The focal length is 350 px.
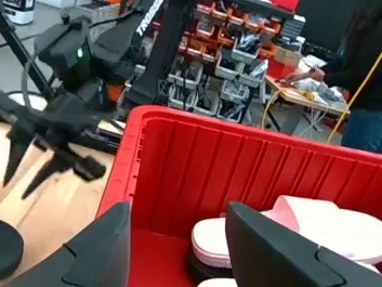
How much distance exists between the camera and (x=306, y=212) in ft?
1.590

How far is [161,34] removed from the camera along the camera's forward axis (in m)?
0.673

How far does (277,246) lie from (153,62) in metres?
0.642

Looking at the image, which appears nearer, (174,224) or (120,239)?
(120,239)

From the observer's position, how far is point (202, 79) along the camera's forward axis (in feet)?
7.635

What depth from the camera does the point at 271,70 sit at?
2588 mm

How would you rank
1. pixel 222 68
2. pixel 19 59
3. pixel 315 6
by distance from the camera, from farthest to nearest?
pixel 315 6
pixel 222 68
pixel 19 59

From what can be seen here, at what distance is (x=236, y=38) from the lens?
2.242m

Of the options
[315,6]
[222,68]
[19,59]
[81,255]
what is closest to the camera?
[81,255]

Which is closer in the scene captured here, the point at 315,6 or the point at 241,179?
the point at 241,179

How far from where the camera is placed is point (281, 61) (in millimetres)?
2571

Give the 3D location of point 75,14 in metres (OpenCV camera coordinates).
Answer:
(-0.163, -0.181, 0.478)

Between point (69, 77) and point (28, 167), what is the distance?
0.220m

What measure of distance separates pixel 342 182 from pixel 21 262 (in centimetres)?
47.0

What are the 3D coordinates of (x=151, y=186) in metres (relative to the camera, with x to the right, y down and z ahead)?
(-0.060, 0.065, 0.523)

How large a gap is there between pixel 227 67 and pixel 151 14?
1.758 meters

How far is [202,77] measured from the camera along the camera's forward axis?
2.318m

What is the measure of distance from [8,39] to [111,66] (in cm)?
27.7

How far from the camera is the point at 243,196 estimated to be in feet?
1.803

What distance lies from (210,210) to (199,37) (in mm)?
1830

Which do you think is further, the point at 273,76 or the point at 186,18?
the point at 273,76

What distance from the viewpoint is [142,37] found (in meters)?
0.564

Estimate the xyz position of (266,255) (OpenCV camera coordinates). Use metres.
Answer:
(0.016, 0.024, 0.079)
